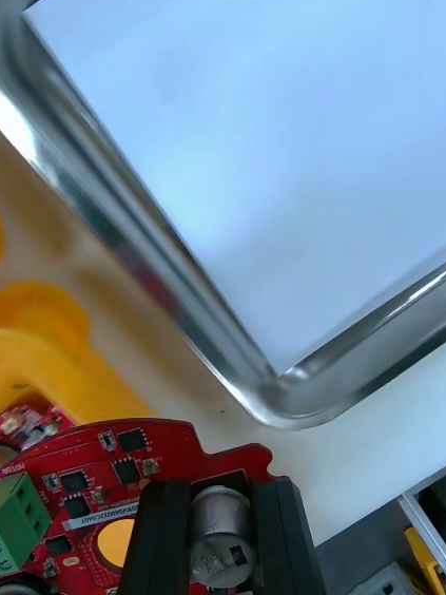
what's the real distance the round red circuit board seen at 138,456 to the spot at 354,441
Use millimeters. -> I'd say 224 mm.
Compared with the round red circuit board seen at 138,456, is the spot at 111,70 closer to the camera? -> no
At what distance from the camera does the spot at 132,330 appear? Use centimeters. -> The depth is 22.4 cm.
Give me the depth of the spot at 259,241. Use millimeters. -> The spot at 259,241 sits about 214 mm away.
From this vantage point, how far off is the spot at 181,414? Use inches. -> Around 9.9 in.
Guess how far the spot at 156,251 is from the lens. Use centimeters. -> Its depth is about 19.4 cm.
